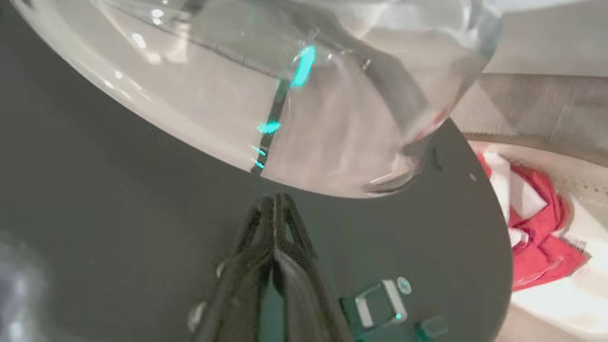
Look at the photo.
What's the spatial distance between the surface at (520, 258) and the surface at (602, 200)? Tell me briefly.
Around 126mm, point to point.
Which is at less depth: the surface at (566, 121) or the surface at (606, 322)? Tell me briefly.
Pretty sure it's the surface at (606, 322).
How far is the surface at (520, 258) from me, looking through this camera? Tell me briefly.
That's 457mm.
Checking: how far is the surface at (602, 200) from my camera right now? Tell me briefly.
438mm or so.
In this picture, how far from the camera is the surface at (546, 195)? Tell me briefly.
The camera is 458mm from the surface at (546, 195).
